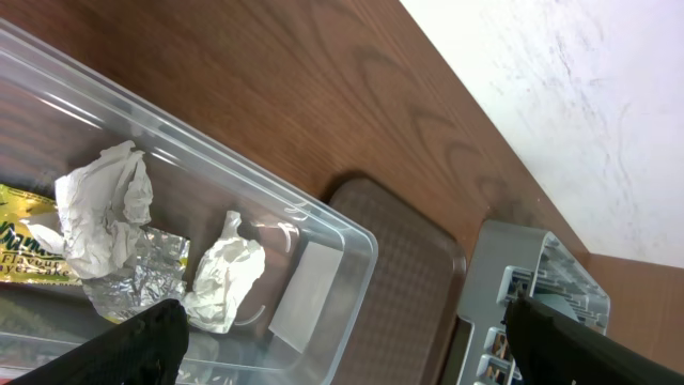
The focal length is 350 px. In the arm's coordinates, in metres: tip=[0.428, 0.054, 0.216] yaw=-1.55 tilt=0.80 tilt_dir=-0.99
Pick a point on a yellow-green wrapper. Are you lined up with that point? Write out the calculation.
Yellow-green wrapper: pixel (29, 265)
Where the gripper would land if it went straight down: (153, 223)
Gap right in the image ≈ -0.068 m
Gap up in the image ≈ -0.021 m
Image right, in the arm's axes = (cos(yaw), sin(yaw)) = (cos(-1.55), sin(-1.55)) = (0.021, -1.000)
Image up, in the arm's axes = (-sin(yaw), cos(yaw)) = (1.000, 0.021)
Move = gap right × image right + gap up × image up = -0.068 × (0.021, -1.000) + (-0.021) × (1.000, 0.021) = (-0.022, 0.068) m
Goal = tip + move = (0.428, 0.054) + (-0.022, 0.068) = (0.406, 0.122) m
Length of the move = √((-0.022)² + 0.068²) = 0.071 m
Lined up (within 0.02 m)? 0.071 ≥ 0.02, so no
